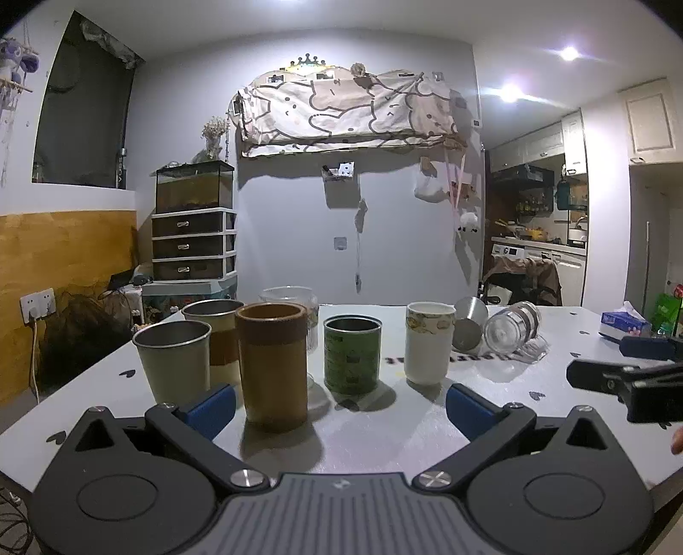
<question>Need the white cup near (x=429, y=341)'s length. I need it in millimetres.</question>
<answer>111 millimetres</answer>
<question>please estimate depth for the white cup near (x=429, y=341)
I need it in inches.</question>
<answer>14.9 inches</answer>
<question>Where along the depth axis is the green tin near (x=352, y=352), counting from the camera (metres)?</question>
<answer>0.375 metres</answer>
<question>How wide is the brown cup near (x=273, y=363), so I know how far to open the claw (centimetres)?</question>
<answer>6.7 centimetres</answer>
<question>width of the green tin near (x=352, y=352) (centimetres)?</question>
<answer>6.7 centimetres</answer>
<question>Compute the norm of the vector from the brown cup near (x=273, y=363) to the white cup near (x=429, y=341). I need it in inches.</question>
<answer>7.6 inches</answer>
